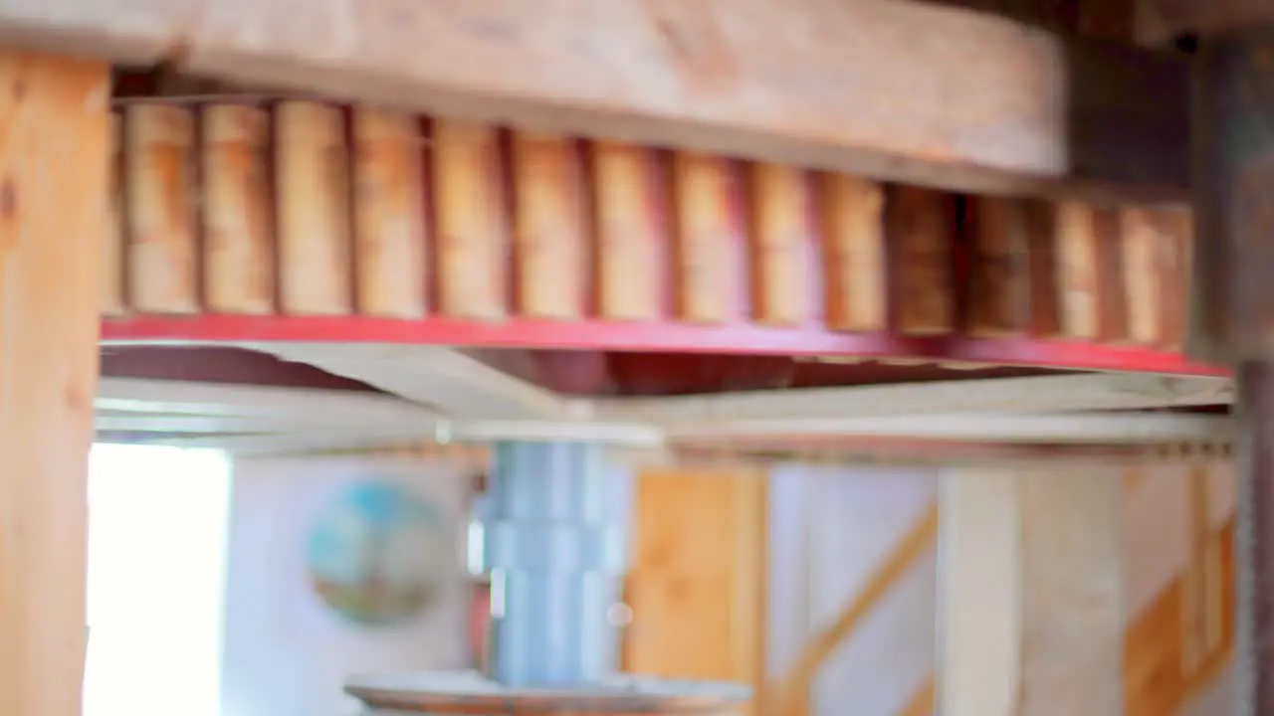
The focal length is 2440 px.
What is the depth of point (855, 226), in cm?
322.6
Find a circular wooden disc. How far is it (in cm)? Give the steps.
Location: (544, 698)
Endpoints: (345, 687), (746, 698)
Apparent span = √((746 − 345)² + (698 − 687)²) = 401 px
Real span ≈ 71.8 cm
Distance from the camera = focal length × real span / apparent span = 2440 × 71.8 / 401 = 436.9 cm
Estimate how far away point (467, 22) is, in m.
2.836
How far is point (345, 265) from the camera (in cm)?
305.9
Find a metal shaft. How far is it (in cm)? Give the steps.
Location: (554, 562)
Endpoints: (551, 443), (554, 684)
Apparent span = √((554 − 551)² + (684 − 443)²) = 241 px
Real span ≈ 45.0 cm
Distance from the camera = focal length × real span / apparent span = 2440 × 45.0 / 241 = 455.6 cm
